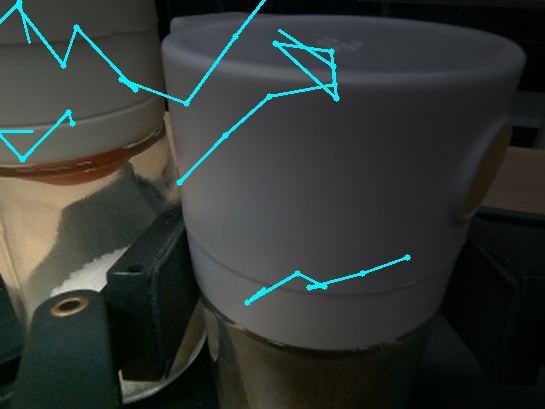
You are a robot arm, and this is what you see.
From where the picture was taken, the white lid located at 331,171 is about 4 centimetres away.
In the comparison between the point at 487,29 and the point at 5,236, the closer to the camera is the point at 5,236.
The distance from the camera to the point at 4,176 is 9 centimetres.
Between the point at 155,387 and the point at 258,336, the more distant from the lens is the point at 155,387.
